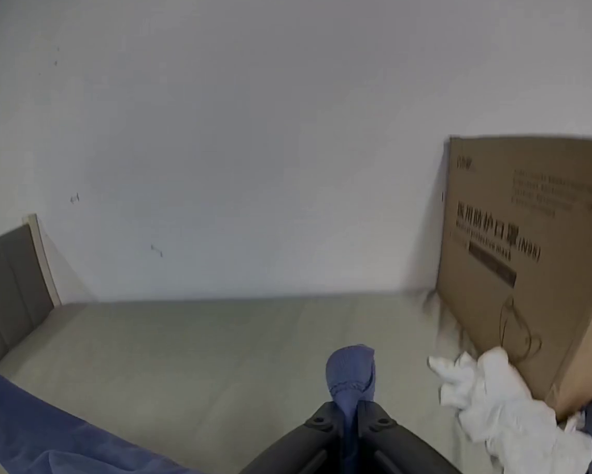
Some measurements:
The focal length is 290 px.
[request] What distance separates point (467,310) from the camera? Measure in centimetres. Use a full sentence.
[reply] From the viewpoint of this photo, point (467,310) is 65.1 cm away.
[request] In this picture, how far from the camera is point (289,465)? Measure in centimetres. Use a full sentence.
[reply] The range from the camera to point (289,465) is 6.2 cm.
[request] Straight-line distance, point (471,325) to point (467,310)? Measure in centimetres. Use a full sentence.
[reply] The straight-line distance between point (471,325) and point (467,310) is 4.4 cm.
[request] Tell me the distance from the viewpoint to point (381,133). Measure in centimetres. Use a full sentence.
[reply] Seen from the camera, point (381,133) lies at a depth of 79.1 cm.
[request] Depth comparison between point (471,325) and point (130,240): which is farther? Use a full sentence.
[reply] Comparing how far point (471,325) and point (130,240) are from the camera, the farther is point (130,240).
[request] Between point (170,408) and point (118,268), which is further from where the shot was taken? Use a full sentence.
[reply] Between point (118,268) and point (170,408), the greater distance from the camera belongs to point (118,268).
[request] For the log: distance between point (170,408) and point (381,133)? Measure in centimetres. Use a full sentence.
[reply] From point (170,408) to point (381,133) it is 84.5 cm.
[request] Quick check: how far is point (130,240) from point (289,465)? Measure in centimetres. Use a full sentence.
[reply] Measured point to point, point (130,240) and point (289,465) are 104.4 cm apart.
